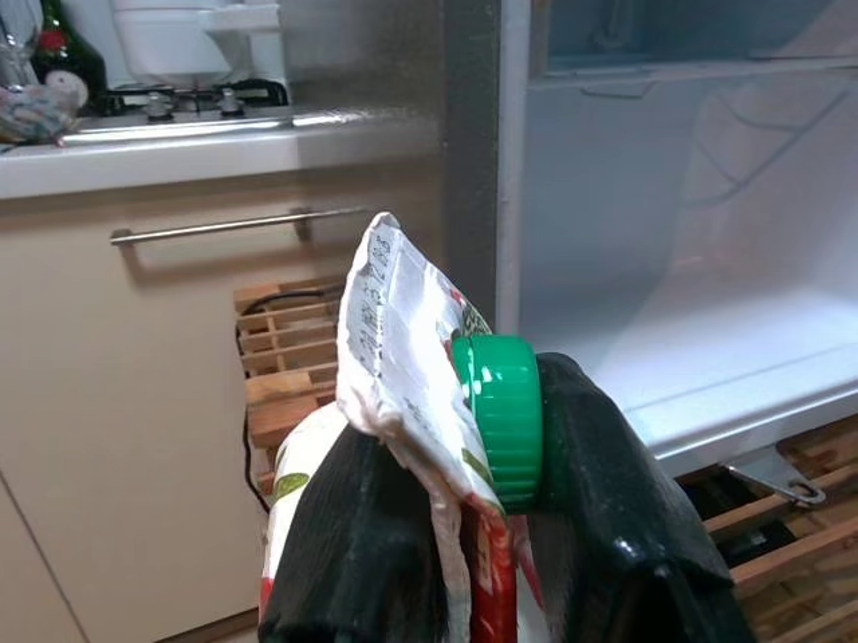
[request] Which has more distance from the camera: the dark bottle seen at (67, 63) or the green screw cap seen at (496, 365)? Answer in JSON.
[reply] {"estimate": "dark bottle"}
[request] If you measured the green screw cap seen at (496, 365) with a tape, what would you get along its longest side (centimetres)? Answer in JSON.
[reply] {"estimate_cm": 2.4}
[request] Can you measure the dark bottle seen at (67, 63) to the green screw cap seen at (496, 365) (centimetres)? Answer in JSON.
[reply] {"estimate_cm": 104.5}
